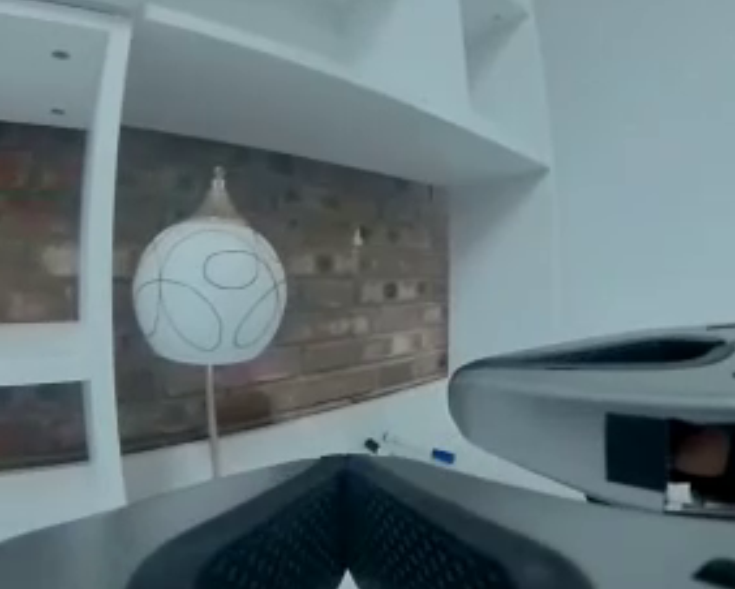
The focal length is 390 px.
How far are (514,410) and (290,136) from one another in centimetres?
49.2

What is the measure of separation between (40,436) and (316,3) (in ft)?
2.68

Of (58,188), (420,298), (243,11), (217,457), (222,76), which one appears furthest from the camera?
(420,298)

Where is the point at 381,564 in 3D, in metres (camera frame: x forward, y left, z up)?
(0.091, -0.004, -0.069)

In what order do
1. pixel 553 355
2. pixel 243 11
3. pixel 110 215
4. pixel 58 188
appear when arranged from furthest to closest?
pixel 243 11, pixel 58 188, pixel 110 215, pixel 553 355

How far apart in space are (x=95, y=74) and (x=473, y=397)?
0.37 meters

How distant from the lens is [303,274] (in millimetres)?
688

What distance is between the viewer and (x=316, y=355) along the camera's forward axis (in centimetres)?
71.6

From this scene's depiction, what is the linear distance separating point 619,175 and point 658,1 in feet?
1.09

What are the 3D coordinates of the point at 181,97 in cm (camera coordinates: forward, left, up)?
(36.1, 19.7, 20.9)

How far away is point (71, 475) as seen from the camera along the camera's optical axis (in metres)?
0.39

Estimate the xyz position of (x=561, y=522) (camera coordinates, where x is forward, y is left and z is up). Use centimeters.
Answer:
(6.9, -3.8, -4.5)

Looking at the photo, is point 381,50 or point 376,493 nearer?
point 376,493

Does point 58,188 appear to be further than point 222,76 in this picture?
Yes

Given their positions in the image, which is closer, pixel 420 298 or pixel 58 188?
pixel 58 188

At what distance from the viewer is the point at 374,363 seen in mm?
813

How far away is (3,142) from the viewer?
1.190 ft

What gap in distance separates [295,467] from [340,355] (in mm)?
655

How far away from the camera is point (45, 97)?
0.925 feet

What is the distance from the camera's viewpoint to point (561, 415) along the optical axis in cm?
10.1

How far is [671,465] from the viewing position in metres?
0.08

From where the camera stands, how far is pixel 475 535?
0.229ft

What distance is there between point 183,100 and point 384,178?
502 millimetres
